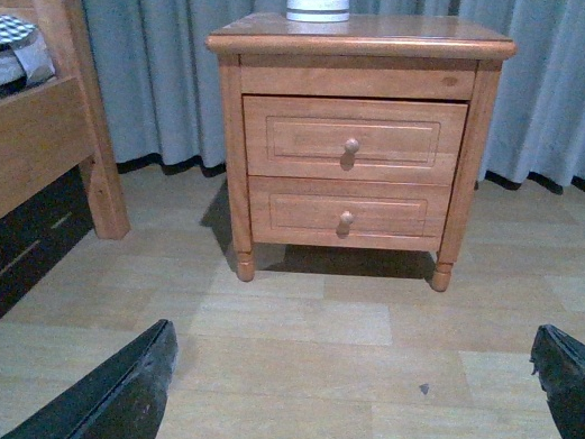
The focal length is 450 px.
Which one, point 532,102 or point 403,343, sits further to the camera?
point 532,102

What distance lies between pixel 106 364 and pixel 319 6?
0.841m

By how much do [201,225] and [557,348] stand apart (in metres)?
1.135

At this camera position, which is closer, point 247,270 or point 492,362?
point 492,362

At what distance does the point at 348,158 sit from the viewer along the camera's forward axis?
30.62 inches

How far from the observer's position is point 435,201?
788 millimetres

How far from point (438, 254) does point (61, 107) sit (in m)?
0.759

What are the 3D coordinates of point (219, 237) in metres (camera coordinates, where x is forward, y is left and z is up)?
(1.131, 0.181, -0.046)

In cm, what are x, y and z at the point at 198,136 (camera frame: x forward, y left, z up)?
(129.2, 26.5, 23.3)

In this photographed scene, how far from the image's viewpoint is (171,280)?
3.206 feet

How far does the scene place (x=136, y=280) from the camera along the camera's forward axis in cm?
98.1

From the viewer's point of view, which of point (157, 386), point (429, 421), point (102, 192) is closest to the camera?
point (157, 386)

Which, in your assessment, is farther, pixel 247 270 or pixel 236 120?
pixel 247 270

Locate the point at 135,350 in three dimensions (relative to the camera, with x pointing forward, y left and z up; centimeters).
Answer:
(8.6, 3.0, -2.5)

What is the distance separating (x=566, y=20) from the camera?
41.00 inches

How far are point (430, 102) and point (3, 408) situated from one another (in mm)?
815

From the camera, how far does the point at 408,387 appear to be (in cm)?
69.8

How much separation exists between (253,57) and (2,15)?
19.50 inches

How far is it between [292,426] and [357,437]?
9.6cm

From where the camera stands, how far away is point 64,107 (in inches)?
33.87

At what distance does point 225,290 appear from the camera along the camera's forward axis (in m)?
0.939

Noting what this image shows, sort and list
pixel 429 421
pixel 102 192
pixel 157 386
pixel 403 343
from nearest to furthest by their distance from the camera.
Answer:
pixel 157 386 < pixel 429 421 < pixel 403 343 < pixel 102 192

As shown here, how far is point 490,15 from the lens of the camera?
1045 mm
